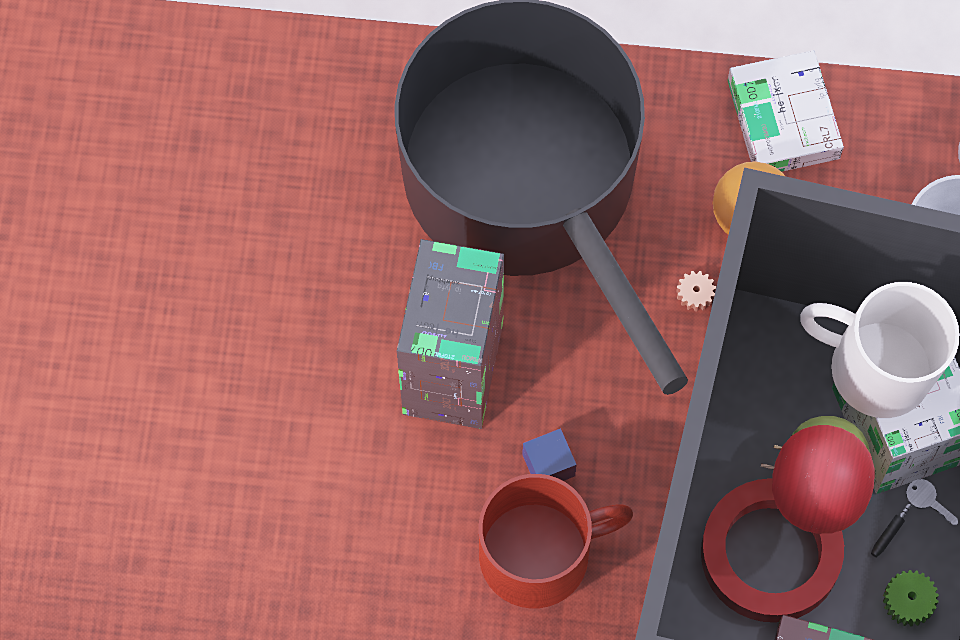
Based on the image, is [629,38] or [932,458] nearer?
[932,458]

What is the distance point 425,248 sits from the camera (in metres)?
2.137

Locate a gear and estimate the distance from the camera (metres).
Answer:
(914, 590), 2.187 metres

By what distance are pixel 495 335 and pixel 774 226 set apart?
0.785 ft

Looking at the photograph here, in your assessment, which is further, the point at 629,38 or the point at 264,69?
the point at 629,38

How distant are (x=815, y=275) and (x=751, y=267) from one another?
0.173 feet

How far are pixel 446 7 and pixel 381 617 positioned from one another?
108.8 cm

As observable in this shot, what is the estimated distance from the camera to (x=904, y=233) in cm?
210.0

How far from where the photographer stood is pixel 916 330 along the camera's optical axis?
2.152 m

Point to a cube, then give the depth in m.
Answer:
[550, 456], 2.212 m

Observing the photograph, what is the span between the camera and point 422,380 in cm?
216.4

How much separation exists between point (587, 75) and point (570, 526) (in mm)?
387

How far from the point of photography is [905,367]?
84.90 inches

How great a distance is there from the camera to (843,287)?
2.231 m

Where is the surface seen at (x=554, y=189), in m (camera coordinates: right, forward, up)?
(0.062, 2.321, 0.109)

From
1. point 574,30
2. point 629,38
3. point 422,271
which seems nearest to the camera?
point 422,271

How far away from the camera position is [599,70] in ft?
7.577

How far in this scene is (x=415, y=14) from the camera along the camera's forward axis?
311.6 cm

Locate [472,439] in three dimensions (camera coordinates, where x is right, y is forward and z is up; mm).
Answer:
(-6, 2251, -97)
